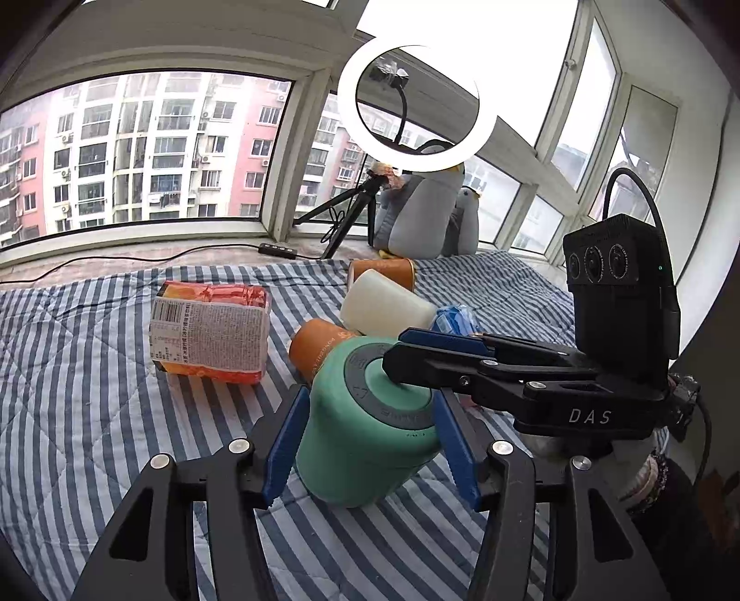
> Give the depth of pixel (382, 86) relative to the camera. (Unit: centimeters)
About 37.0 centimeters.
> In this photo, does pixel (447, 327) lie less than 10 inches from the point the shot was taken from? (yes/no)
No.
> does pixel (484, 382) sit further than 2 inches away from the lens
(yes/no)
Yes.
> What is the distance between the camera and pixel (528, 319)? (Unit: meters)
Roughly 0.558 meters from the viewpoint.
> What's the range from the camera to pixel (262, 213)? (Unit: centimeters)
It's 51.2 centimeters away.
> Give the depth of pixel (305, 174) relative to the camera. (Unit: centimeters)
Roughly 50.1 centimeters from the viewpoint.
